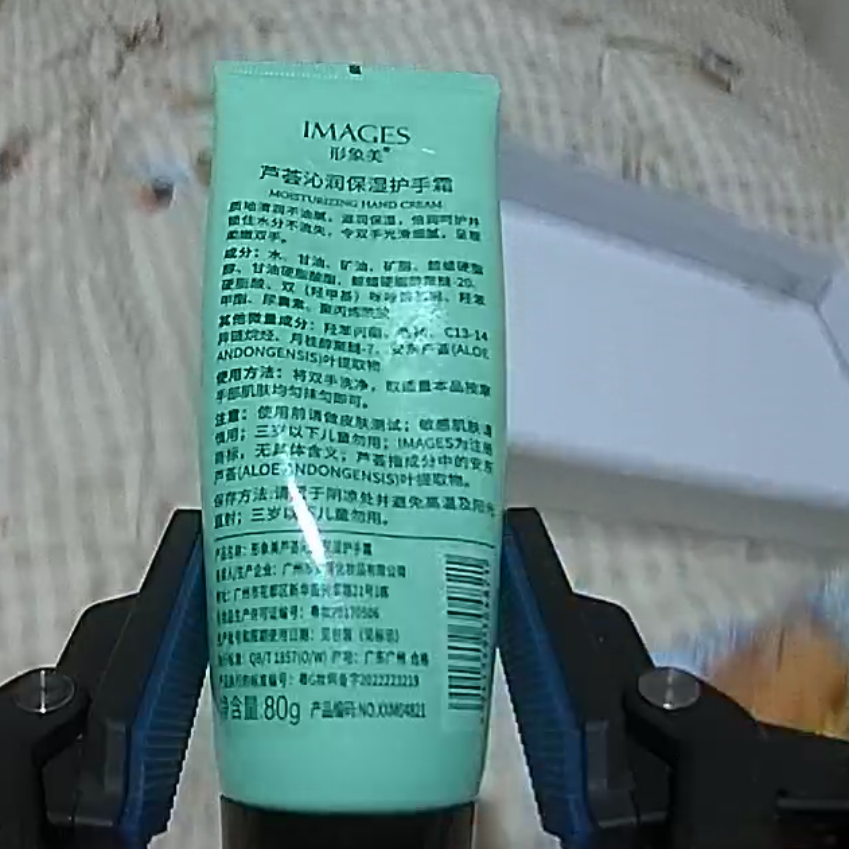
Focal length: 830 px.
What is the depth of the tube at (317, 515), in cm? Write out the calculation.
Physical size ≈ 3.9 cm
Endpoints: (204, 514), (500, 519)
Apparent size = √((500 - 204)² + (519 - 514)²) = 296 px
Distance = focal length × physical size / apparent size = 830 × 3.9 / 296 = 10.9 cm
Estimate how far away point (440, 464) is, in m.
0.106
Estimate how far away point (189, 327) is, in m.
0.359
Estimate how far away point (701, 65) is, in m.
0.633
